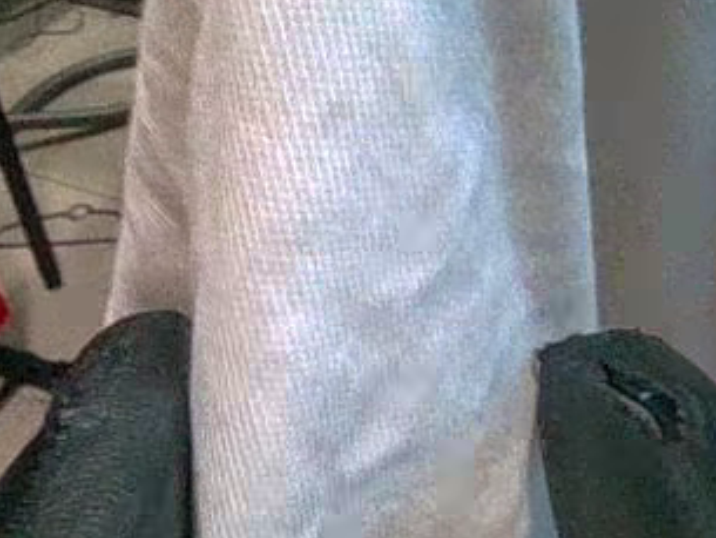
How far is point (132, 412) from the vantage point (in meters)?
0.07

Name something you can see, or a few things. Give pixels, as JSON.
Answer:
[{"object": "white cloth", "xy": [358, 428]}]

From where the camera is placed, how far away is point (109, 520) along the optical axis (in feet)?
0.21

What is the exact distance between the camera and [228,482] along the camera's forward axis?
7.8 cm

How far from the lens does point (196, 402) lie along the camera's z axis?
77 millimetres

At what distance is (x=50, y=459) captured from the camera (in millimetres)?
68

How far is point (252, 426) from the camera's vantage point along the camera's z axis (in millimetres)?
78

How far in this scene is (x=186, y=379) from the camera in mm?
75
